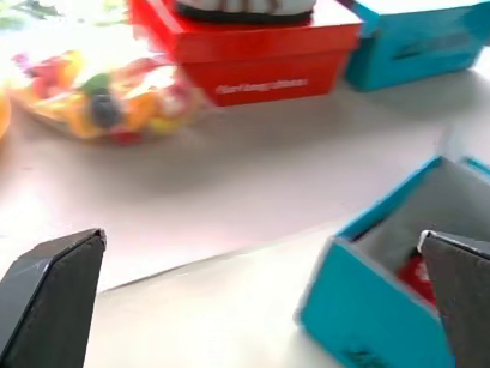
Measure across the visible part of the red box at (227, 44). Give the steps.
Real span ≈ 19.6 cm
Opposite edges: (150, 35), (347, 59)
Span in pixels = √((347 − 150)² + (59 − 35)²) = 198 px
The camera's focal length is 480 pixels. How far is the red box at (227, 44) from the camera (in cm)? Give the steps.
Depth = focal length × real span ÷ span in pixels = 480 × 19.6 ÷ 198 = 47.5 cm
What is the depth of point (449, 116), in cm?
47.7
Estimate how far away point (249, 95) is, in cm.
46.0
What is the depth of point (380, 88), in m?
0.490
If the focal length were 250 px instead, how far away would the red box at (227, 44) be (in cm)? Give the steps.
Depth = focal length × real span ÷ span in pixels = 250 × 19.6 ÷ 198 = 24.7 cm
